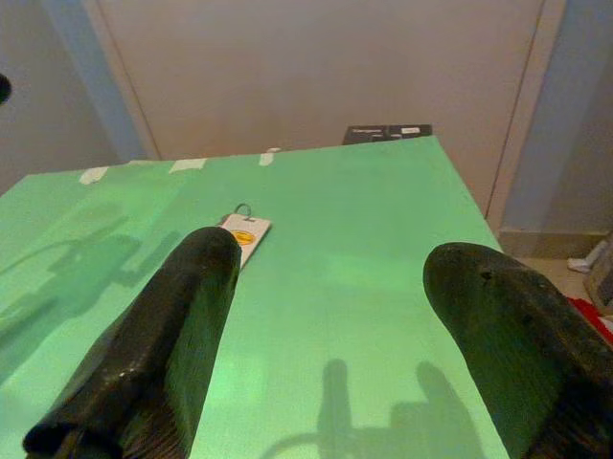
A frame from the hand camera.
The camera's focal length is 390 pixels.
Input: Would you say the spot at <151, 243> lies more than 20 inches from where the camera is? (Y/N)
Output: N.
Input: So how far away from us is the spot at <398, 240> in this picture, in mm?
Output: ~381 millimeters.
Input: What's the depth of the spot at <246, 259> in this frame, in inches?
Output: ~15.1 inches.
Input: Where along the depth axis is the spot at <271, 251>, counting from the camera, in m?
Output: ~0.390 meters.
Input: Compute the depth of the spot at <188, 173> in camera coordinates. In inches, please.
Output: ~20.9 inches.
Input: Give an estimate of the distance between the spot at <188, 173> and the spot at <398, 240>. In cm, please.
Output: ~30.5 centimeters.
